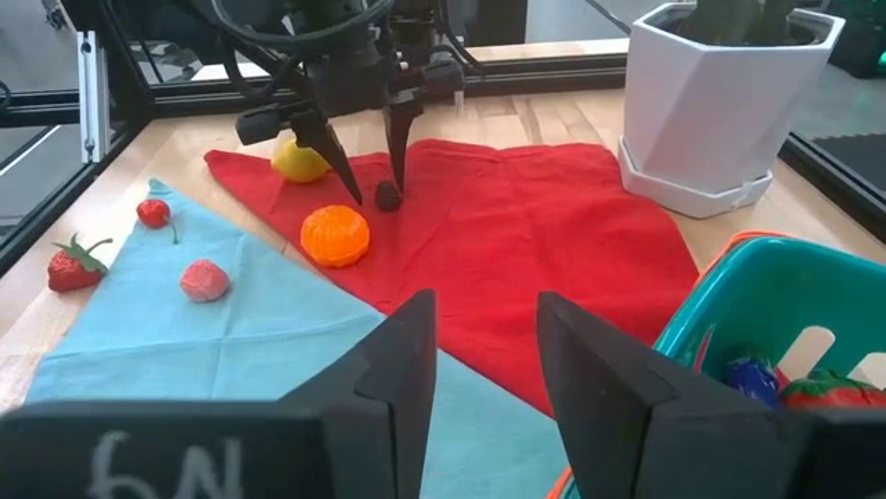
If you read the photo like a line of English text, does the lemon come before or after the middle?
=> Before
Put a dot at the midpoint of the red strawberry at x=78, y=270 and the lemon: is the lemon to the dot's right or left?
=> Right
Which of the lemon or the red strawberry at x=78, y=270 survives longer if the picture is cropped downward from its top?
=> The red strawberry
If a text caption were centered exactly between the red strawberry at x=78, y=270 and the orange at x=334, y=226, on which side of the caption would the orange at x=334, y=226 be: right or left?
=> Right
